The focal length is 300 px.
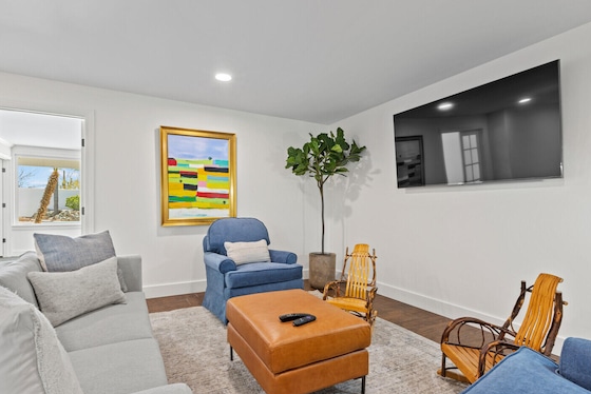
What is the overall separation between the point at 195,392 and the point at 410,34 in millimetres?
3008

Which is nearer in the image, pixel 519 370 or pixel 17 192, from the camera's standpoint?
pixel 519 370

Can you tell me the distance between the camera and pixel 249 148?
4478mm

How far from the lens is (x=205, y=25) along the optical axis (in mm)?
2324

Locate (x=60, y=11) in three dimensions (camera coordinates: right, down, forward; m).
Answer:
(-1.66, -1.31, 2.11)

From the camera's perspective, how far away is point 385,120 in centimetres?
411

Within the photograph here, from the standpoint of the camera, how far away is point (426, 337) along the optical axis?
272 centimetres

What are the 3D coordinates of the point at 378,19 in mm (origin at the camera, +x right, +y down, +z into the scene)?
(601, -1299, 2301)

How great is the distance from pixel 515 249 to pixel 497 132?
1.06m

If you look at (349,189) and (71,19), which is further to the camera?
(349,189)

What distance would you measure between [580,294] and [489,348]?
1.40 m

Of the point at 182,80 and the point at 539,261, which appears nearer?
the point at 539,261

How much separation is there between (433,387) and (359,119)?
139 inches

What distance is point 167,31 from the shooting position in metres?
2.38

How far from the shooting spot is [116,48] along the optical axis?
104 inches

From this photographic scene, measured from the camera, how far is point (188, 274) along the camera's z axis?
13.1ft

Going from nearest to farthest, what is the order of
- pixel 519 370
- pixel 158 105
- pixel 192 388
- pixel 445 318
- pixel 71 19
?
1. pixel 519 370
2. pixel 192 388
3. pixel 71 19
4. pixel 445 318
5. pixel 158 105

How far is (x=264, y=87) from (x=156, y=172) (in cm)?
175

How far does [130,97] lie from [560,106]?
433 cm

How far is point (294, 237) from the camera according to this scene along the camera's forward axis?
4842mm

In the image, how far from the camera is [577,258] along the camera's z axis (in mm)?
2427

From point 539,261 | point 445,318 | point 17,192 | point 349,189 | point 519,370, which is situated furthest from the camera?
point 17,192

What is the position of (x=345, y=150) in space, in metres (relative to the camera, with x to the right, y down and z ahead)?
(0.72, -0.68, 4.49)
